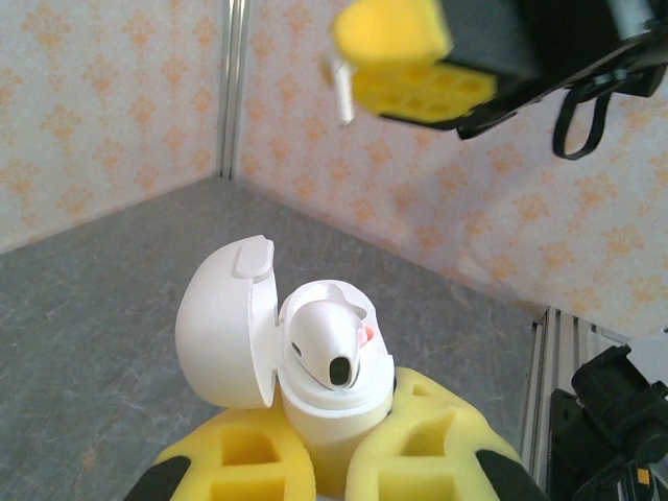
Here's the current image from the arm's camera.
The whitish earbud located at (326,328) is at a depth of 6.7 centimeters.
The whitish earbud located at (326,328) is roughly 1.2 centimeters across.
